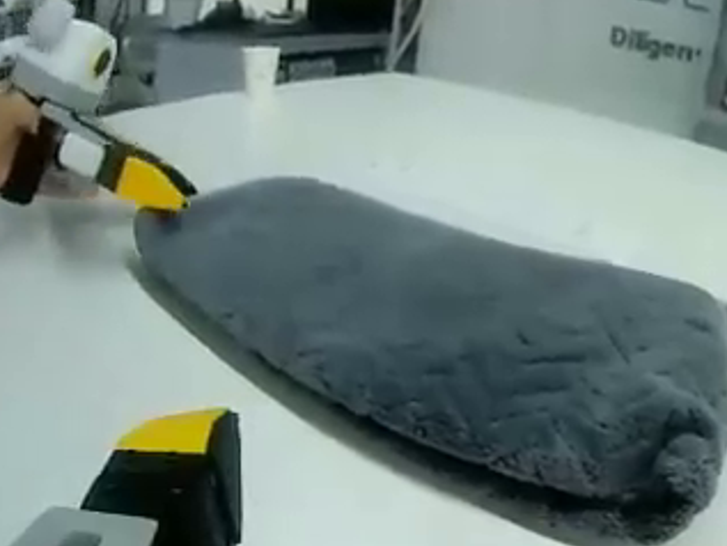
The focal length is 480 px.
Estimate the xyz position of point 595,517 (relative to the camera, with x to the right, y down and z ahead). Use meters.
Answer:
(0.078, 0.095, 0.150)

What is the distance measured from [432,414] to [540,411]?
4.1 cm

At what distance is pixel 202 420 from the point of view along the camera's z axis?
0.105 m

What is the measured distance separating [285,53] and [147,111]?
67.17 inches

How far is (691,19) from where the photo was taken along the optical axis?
175.7 cm

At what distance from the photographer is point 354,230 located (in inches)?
11.45

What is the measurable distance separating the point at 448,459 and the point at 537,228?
0.856 ft

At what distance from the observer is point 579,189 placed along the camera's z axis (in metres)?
0.488

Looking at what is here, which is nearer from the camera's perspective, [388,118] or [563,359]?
[563,359]

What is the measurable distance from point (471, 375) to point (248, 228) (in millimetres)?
168

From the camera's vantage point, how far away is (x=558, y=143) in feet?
2.135

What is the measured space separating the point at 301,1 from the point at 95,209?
4315mm

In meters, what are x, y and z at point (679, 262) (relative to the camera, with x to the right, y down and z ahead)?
(0.262, -0.002, 0.346)

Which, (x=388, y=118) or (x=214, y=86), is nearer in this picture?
(x=388, y=118)

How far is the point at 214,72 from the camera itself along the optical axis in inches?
89.45

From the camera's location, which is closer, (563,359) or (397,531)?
(397,531)

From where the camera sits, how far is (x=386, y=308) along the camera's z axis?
23.4 centimetres

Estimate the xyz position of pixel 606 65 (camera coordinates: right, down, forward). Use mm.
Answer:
(1249, -1091, 2151)

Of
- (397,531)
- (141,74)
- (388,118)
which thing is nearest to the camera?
(397,531)

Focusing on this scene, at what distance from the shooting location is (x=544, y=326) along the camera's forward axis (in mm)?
214

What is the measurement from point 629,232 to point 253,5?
5.025 m

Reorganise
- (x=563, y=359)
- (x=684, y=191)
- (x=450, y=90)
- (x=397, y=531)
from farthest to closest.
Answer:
(x=450, y=90), (x=684, y=191), (x=563, y=359), (x=397, y=531)

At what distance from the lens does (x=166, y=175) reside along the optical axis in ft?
0.999
